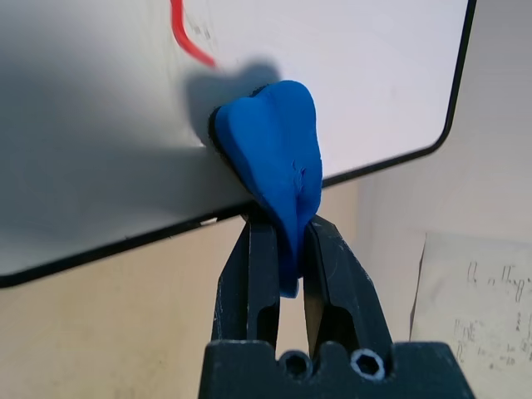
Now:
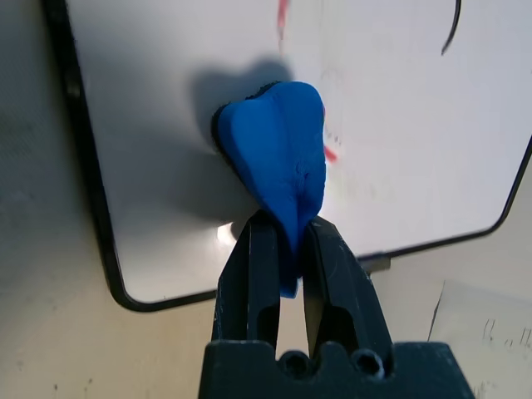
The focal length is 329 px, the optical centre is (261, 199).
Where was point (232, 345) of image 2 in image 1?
on the gripper
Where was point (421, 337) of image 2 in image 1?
[410, 290]
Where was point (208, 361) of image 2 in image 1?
on the gripper
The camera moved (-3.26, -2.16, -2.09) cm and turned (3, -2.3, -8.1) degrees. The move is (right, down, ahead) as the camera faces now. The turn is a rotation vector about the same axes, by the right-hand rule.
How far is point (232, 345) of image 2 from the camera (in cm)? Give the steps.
Same point in image 1: it moves with the camera, so can't triangulate
Depth by eye ≈ 6.1 cm
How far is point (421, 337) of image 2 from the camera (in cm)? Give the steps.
Same point in image 1: (410, 290)
Lens distortion: small
With the camera's turn undone = (410, 290) rotated by (-3, 2.3, 8.1) degrees = (413, 333)
Disparity in x = 413 - 421 = -8 px, too small to triangulate
Depth by eye ≈ 77.9 cm
